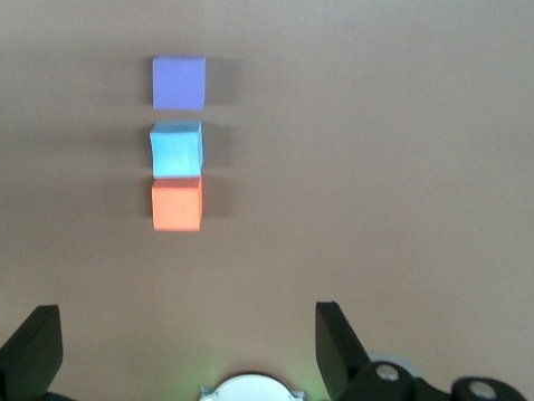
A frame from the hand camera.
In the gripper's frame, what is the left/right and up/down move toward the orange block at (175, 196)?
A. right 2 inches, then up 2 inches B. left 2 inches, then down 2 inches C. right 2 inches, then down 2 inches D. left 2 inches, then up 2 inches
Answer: B.
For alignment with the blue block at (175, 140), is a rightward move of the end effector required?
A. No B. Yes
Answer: A.
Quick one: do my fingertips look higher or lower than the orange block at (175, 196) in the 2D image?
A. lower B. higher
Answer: A.
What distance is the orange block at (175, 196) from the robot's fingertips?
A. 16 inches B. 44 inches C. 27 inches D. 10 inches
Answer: A.
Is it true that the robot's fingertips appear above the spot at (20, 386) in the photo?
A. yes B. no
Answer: A.
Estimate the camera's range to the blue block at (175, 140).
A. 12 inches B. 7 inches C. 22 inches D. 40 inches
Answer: C.
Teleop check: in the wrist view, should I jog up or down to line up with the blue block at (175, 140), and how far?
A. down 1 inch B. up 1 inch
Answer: B.
